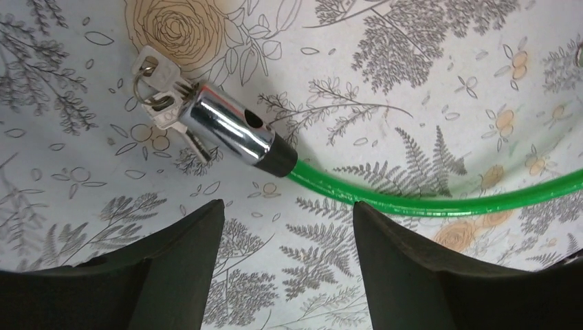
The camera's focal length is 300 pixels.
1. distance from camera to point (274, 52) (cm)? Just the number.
13.7
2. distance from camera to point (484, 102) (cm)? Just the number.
17.8
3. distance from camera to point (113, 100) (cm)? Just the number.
13.0
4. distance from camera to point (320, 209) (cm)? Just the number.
18.6
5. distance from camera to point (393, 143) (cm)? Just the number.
17.6
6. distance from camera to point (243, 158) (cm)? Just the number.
13.7
